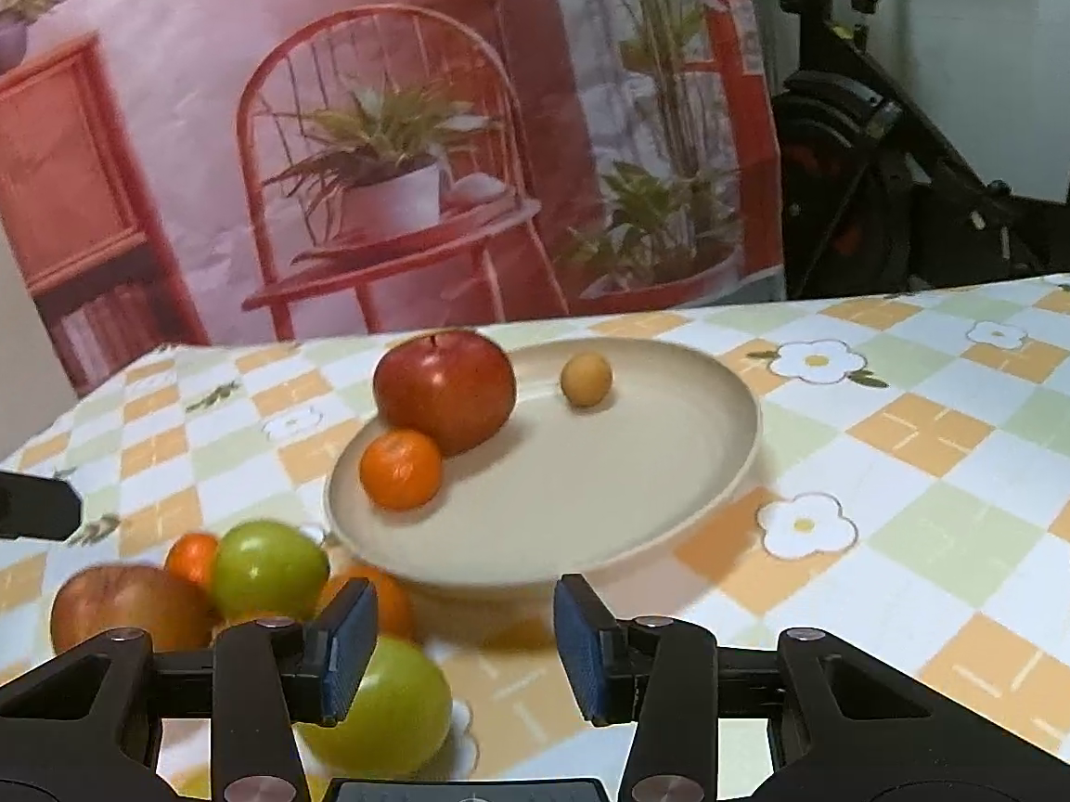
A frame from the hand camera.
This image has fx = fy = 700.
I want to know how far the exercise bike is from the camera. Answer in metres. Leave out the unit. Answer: 1.037
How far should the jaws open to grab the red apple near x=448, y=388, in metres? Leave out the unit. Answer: 0.067
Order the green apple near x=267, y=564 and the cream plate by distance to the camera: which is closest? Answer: green apple
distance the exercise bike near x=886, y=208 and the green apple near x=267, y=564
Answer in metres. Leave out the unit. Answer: 1.223
